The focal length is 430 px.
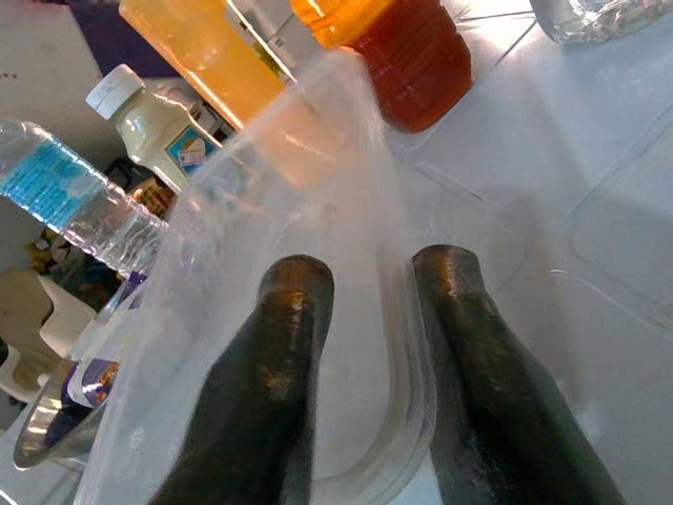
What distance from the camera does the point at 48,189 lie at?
1.097ft

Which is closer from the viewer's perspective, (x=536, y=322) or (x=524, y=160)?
(x=536, y=322)

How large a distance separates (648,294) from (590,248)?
2.0 cm

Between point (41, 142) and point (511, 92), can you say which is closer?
point (511, 92)

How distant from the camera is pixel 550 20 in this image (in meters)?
0.177

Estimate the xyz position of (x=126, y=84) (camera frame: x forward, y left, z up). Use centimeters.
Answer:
(28.4, 14.2, 11.0)

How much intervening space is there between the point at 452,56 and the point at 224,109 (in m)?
0.132

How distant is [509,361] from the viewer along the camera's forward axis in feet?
0.205

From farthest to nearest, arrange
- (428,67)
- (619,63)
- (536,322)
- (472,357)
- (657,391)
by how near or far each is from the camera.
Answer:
(428,67), (619,63), (536,322), (657,391), (472,357)

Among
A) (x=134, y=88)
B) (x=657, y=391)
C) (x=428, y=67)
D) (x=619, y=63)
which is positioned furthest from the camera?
(x=134, y=88)

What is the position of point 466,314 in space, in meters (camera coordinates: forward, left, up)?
(0.071, -0.022, -0.011)

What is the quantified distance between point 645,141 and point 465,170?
0.064 m

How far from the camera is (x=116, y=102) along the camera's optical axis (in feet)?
0.933

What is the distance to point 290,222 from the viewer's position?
0.718ft

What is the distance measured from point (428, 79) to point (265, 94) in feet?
0.306

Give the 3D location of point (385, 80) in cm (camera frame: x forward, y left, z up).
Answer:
(20.9, -2.3, 8.3)

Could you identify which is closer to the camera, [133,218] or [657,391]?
[657,391]

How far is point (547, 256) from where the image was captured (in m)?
0.123

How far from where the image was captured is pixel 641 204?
11.2cm

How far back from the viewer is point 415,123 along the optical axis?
219 mm

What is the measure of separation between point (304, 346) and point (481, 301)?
0.033 meters

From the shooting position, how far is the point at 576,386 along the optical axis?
0.317ft
